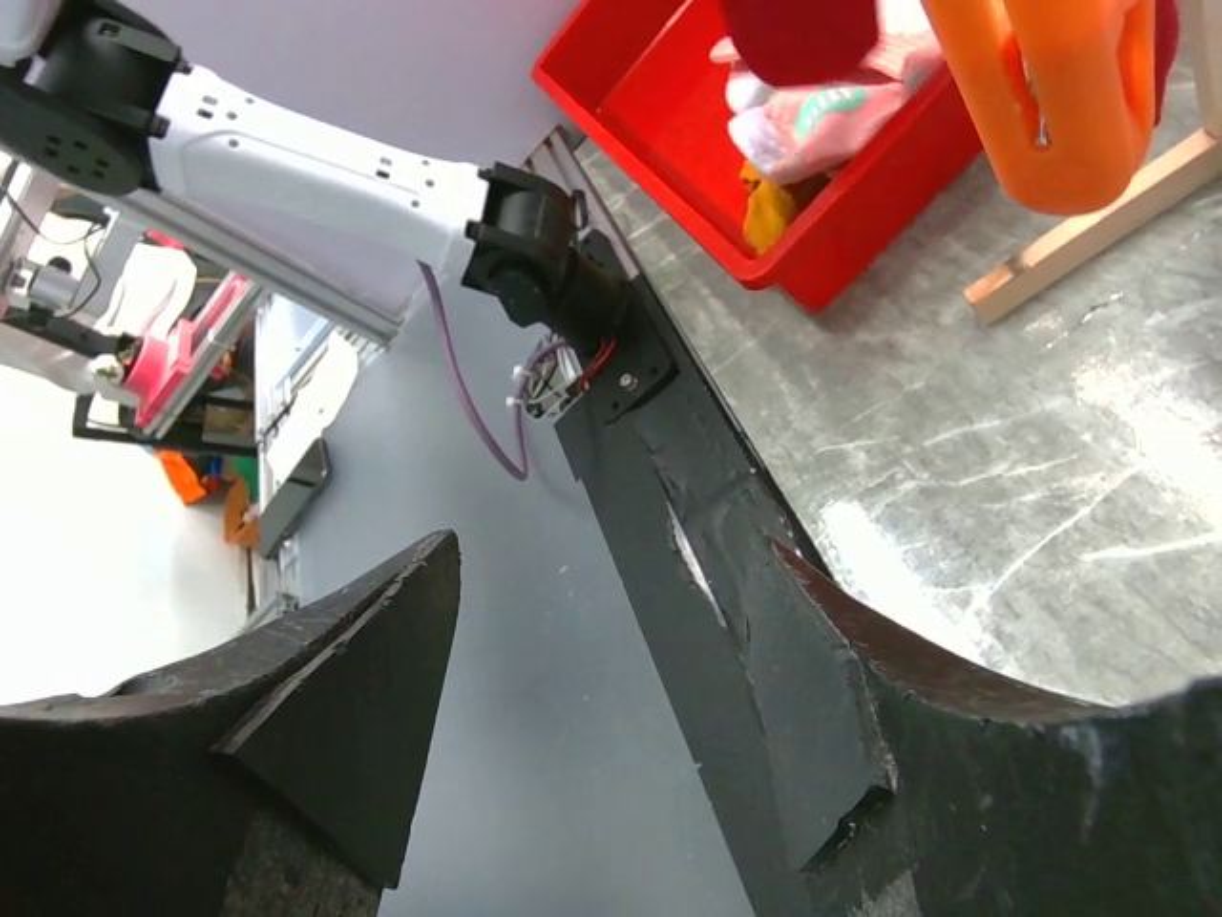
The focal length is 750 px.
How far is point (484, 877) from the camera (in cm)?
50.0
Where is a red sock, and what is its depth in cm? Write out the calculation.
Position in the image: (795, 42)
Edge pixels: (734, 43), (875, 43)
Span in the image = 875 - 734 = 141 px
Real span ≈ 7.2 cm
Depth = focal length * real span / span in the image = 750 * 7.2 / 141 = 38.3 cm
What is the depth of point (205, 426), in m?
1.745
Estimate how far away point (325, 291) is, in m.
0.815
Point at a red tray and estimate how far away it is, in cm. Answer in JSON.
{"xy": [631, 71], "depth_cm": 73.8}
